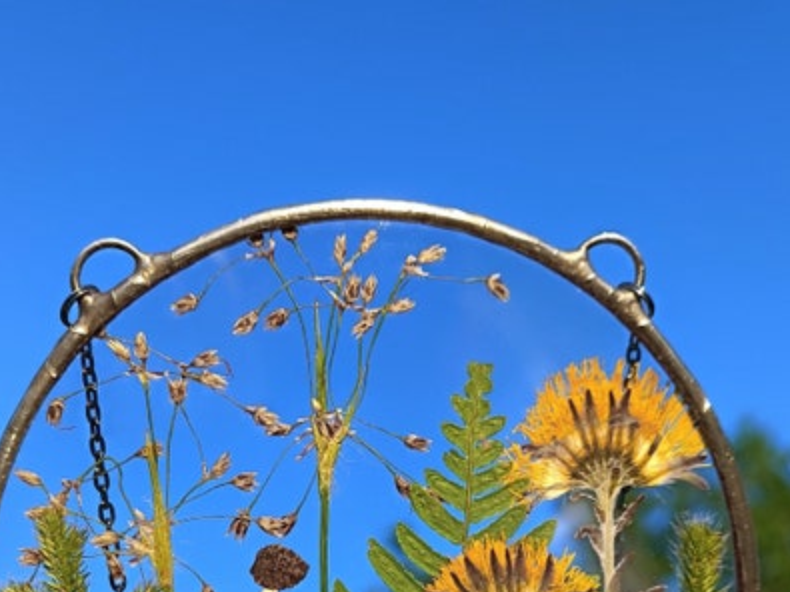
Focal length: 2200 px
how wide the metal loop near <97, 251> is? (in centimetres)

Roughly 1.1 cm.

Distance of the metal loop near <97, 251> relative to the metal frame rim near <177, 265>? (in centimetres)

Roughly 1.2 cm.

